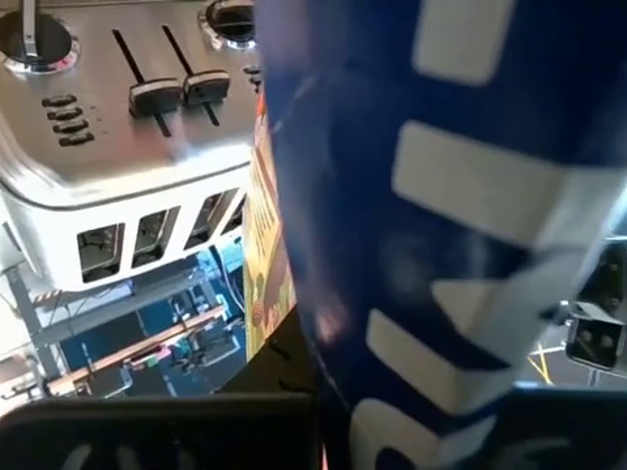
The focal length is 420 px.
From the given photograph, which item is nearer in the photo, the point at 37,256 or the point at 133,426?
the point at 133,426

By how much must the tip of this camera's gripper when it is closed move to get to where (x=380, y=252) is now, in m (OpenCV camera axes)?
(0.003, -0.016, -0.052)

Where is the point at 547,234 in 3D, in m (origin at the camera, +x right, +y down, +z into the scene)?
(0.026, 0.000, 0.047)

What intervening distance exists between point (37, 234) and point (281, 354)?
31.8 cm

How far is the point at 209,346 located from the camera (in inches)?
130.81

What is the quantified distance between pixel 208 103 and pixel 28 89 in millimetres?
121

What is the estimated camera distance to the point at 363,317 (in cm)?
6.3

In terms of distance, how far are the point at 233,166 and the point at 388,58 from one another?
0.304 m

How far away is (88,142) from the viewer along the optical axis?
274 millimetres

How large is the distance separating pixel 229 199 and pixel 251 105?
0.108 meters

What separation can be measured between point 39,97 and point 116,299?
10.734 feet

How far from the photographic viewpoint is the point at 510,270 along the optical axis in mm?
50

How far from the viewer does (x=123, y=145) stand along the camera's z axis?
282mm

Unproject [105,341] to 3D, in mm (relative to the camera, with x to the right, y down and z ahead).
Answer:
(-1531, 782, 3026)

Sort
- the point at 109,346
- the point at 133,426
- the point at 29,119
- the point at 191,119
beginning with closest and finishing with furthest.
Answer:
the point at 133,426 → the point at 29,119 → the point at 191,119 → the point at 109,346

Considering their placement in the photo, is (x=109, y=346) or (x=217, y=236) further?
(x=109, y=346)

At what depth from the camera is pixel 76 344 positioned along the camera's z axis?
9.684ft

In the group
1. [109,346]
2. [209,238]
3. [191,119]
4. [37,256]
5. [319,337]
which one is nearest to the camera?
[319,337]

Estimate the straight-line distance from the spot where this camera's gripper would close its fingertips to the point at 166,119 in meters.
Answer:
0.247

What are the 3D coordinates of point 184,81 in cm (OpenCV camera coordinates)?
(-9.4, -11.2, 30.3)

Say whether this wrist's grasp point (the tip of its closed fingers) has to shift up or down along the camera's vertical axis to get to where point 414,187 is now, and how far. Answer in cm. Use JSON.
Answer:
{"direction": "up", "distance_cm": 2.5}

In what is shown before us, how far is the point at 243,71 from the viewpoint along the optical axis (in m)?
0.353

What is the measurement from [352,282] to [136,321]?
3456 mm

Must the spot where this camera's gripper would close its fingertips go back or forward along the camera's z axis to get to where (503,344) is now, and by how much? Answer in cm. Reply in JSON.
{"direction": "back", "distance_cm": 5.5}

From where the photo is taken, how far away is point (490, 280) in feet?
0.166

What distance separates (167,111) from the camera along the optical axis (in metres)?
0.307

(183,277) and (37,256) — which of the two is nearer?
(37,256)
